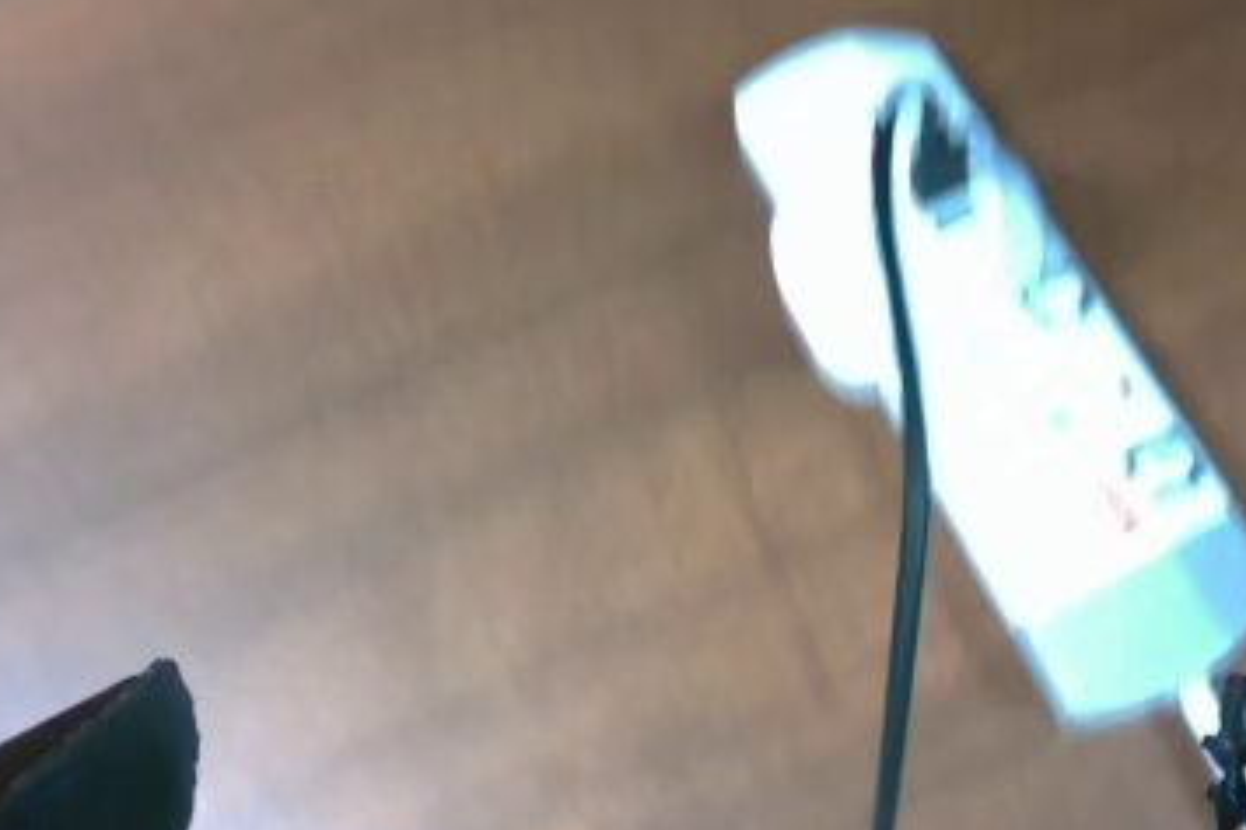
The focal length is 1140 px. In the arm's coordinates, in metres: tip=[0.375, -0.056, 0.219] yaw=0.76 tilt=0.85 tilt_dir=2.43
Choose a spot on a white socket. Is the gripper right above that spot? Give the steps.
White socket: at (999, 411)
Where the gripper would land: (841, 793)
Error right in the image ≈ 0.046 m
Error up in the image ≈ 0.095 m
Image right, in the arm's axes = (cos(yaw), sin(yaw)) = (cos(0.76), sin(0.76)) = (0.725, 0.689)
Image up, in the arm's axes = (-sin(yaw), cos(yaw)) = (-0.689, 0.725)
Move = error right * image right + error up * image up = 0.046 * (0.725, 0.689) + 0.095 * (-0.689, 0.725) = (-0.032, 0.101) m
Goal = tip + move = (0.375, -0.056) + (-0.032, 0.101) = (0.343, 0.045) m
Length of the move = sqrt((-0.032)^2 + 0.101^2) = 0.106 m
Lined up (within 0.02 m)? 0.106 >= 0.02, so no
